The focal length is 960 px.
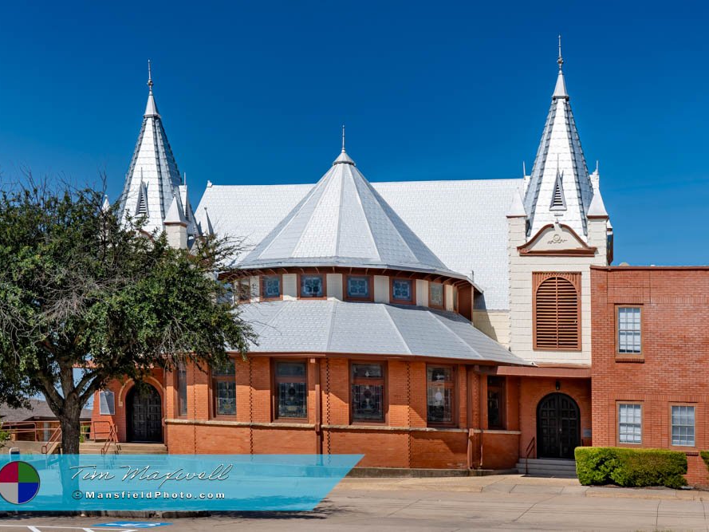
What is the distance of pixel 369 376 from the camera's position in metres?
32.2

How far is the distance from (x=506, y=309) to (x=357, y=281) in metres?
7.56

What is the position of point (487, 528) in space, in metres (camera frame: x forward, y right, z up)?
(20.07, 2.78, -5.47)

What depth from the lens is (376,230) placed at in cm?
3662

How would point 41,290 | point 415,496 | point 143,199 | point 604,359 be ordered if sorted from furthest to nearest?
1. point 143,199
2. point 604,359
3. point 415,496
4. point 41,290

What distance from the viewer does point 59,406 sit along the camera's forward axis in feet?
75.9

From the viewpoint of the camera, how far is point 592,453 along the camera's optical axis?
95.8ft

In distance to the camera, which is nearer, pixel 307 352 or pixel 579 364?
pixel 307 352

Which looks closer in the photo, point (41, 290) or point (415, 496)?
point (41, 290)

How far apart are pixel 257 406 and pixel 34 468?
32.4 feet

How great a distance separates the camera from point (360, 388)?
106 feet

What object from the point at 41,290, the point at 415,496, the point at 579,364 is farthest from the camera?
the point at 579,364

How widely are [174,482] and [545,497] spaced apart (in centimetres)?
1012

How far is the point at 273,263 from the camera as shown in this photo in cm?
3486

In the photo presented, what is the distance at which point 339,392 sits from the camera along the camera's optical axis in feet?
104

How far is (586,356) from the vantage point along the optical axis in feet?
122

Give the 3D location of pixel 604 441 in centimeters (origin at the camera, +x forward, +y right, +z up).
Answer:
(3075, 799, -562)

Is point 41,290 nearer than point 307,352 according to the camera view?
Yes

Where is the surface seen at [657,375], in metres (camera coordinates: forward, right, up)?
(30.68, 9.69, -3.49)

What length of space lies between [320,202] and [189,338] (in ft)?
53.5

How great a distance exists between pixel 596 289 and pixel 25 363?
18.3 metres

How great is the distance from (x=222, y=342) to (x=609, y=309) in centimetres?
1359

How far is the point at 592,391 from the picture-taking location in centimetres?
3124
